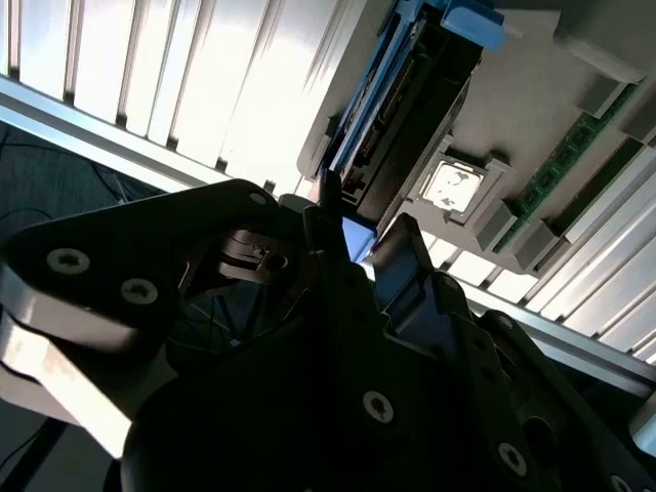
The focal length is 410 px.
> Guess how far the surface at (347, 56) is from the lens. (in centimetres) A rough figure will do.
about 26 cm
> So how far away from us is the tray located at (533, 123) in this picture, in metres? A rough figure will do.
about 0.27 m
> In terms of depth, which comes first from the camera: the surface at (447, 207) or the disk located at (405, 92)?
the disk located at (405, 92)
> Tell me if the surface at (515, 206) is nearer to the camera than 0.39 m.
yep
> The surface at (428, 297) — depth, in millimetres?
about 114 mm
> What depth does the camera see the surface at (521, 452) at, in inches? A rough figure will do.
about 3 in
